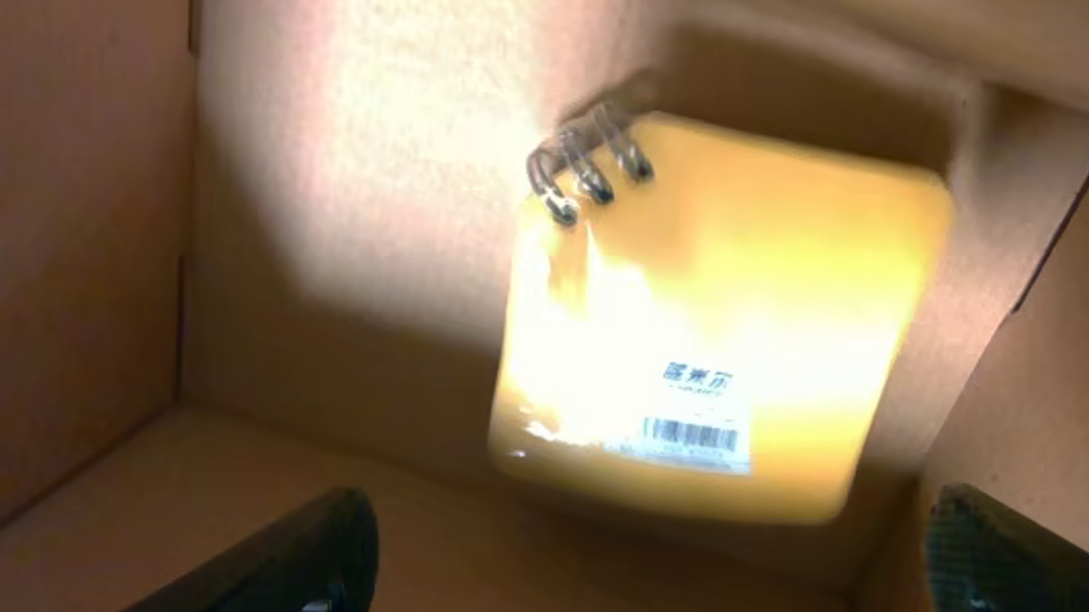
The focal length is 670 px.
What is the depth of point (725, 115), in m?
0.130
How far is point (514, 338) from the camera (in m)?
0.137
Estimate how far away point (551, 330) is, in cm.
13.4
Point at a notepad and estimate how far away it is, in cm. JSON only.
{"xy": [723, 346], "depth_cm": 13.1}
